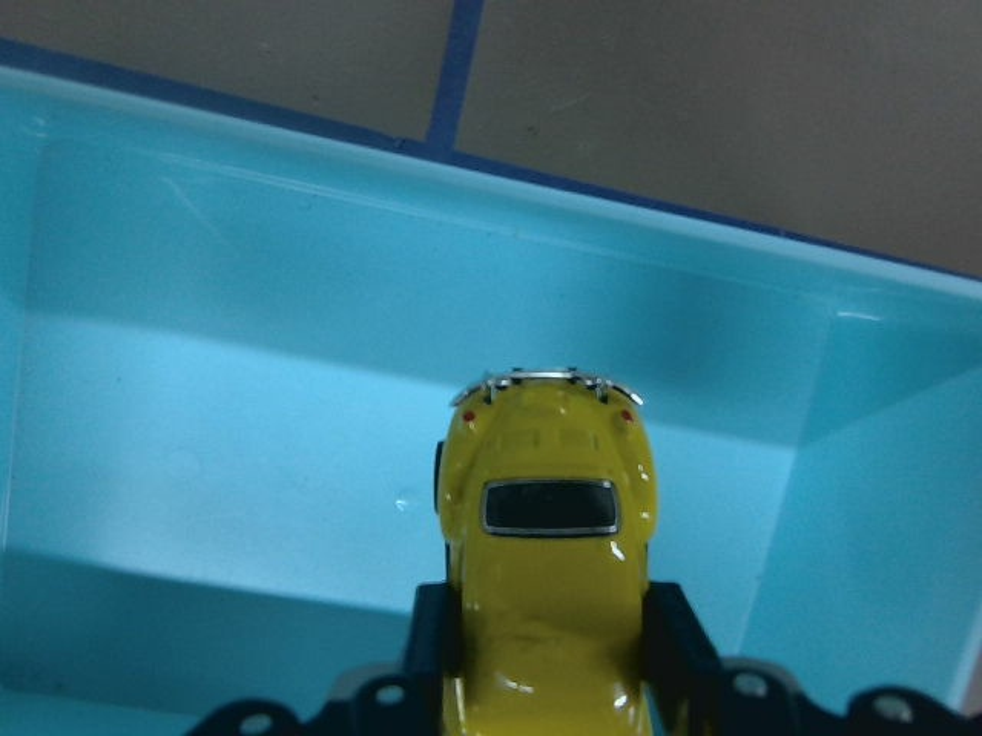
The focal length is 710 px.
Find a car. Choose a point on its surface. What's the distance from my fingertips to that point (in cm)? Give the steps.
Where the fingertips would meet: pixel (548, 629), depth ≈ 16.0 cm
Car: pixel (547, 489), depth ≈ 13.9 cm
Ahead = object depth - fingertip depth = 13.9 - 16.0 = -2.1 cm
Right of the fingertips ≈ -0.2 cm
Down from the fingertips ≈ -3.5 cm
Total distance = sqrt(ahead^2 + right^2 + down^2) = sqrt((-2.1)^2 + (-0.2)^2 + (-3.5)^2) = 4.1 cm
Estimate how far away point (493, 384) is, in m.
0.161
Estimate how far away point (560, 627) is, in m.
0.132
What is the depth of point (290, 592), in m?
0.284
